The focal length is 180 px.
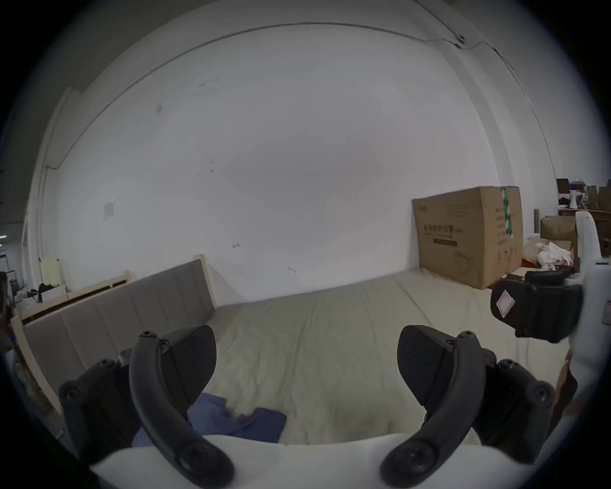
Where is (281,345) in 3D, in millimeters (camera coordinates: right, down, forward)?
(-90, 379, 615)

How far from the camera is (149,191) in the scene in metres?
1.066

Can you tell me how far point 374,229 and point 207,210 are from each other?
1126 millimetres

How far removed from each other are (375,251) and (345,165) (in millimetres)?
608

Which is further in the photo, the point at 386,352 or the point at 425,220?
the point at 425,220

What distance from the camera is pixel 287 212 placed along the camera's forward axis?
1.116m

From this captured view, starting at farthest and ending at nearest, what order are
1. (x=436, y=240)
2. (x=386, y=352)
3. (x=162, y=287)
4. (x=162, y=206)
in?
1. (x=162, y=206)
2. (x=436, y=240)
3. (x=162, y=287)
4. (x=386, y=352)

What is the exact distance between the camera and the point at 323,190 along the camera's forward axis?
3.627 feet

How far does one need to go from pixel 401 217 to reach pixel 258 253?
994 millimetres

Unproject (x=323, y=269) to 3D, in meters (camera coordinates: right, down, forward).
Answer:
(0.117, 0.154, 1.158)

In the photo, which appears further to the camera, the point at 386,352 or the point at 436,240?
the point at 436,240

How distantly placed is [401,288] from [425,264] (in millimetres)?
395

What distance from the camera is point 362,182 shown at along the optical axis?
3.619 feet

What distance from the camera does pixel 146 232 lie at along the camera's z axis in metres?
1.091

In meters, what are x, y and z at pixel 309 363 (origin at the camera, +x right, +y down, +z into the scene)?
(0.013, 0.373, 0.493)

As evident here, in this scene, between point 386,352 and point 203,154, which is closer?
point 386,352

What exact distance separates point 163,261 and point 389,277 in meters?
1.655

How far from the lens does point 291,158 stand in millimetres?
1079

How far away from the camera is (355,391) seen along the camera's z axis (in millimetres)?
350

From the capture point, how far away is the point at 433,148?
3.486 feet

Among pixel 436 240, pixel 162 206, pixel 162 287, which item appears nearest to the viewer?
pixel 162 287

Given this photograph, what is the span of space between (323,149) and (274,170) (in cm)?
34.4

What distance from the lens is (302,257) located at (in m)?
1.147
